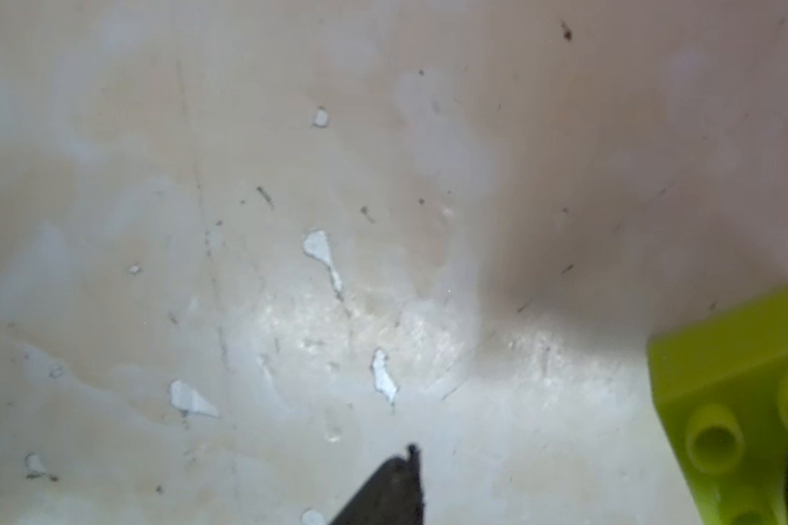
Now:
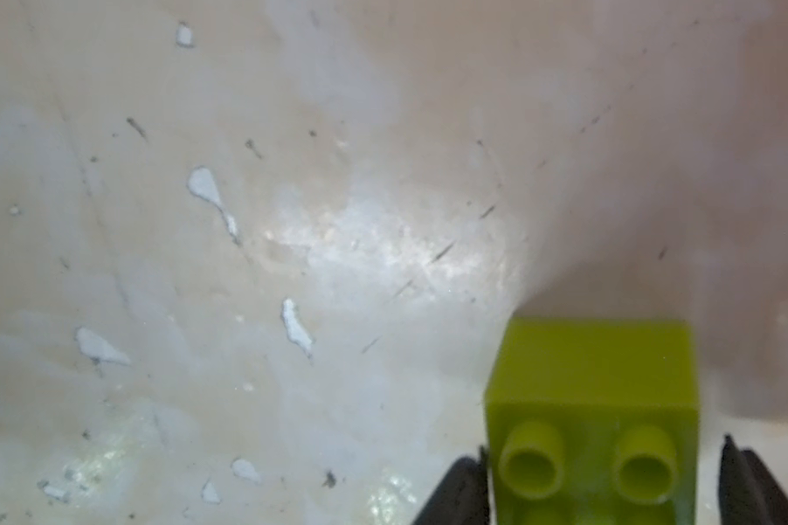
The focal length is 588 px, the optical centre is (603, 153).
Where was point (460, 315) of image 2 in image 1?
[535, 363]
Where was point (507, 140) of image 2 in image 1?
[588, 208]
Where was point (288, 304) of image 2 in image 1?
[379, 355]
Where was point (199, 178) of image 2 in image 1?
[314, 240]
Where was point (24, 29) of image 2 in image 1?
[177, 110]
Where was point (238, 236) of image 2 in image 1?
[342, 292]
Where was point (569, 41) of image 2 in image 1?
[644, 128]
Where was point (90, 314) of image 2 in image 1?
[187, 366]
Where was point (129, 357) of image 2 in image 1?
[218, 409]
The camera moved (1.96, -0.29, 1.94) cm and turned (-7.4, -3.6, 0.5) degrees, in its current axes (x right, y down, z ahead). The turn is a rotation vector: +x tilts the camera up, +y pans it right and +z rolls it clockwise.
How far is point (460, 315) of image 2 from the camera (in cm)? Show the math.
In image 1: (535, 363)
Lens distortion: small, but non-square pixels can throw off triangulation
Depth by eye ≈ 10.5 cm
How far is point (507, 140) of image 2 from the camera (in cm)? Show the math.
In image 1: (588, 208)
Lens distortion: small
With the camera's turn undone = (588, 208) rotated by (7.4, 3.6, -0.5) degrees = (625, 132)
Shift in x = 625 − 507 = 118 px
Pixels from centre = 625 − 603 = 22 px
Depth = (focal length × move right − pixels from centre × move ahead) / shift = (588 × 1.96 − 22 × 1.94) / 118 = (1152.48 − 42.68) / 118 = 1109.8 / 118 = 9.4 cm
